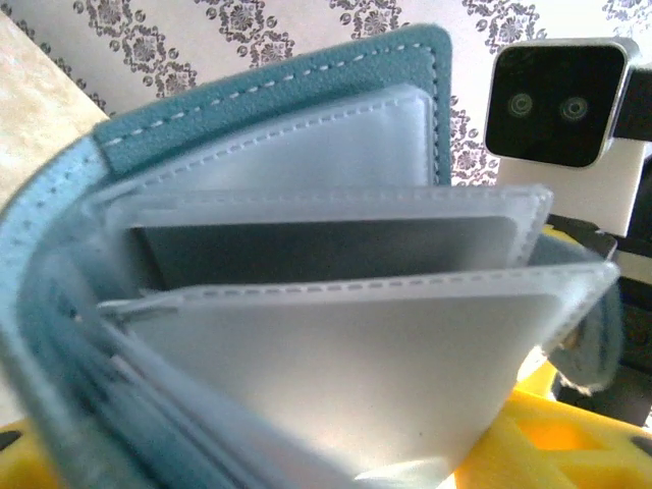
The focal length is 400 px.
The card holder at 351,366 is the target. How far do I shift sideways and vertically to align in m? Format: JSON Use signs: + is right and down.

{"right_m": 0.004, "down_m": -0.030}

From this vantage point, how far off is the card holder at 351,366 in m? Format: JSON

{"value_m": 0.060}

